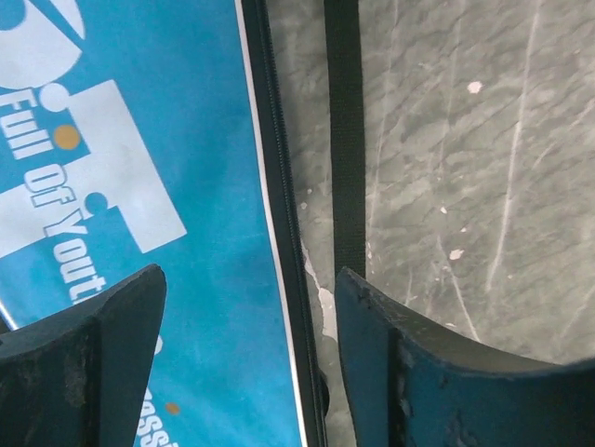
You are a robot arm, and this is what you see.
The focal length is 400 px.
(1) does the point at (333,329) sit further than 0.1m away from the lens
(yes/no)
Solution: yes
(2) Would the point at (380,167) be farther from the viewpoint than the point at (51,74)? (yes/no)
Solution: yes
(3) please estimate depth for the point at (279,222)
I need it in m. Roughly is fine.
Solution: about 0.21m
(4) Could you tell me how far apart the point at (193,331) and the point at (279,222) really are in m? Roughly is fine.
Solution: about 0.07m
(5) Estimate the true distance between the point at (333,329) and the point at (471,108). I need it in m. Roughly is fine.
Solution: about 0.15m
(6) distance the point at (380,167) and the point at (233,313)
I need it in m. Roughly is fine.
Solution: about 0.11m
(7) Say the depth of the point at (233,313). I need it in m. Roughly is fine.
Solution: about 0.21m
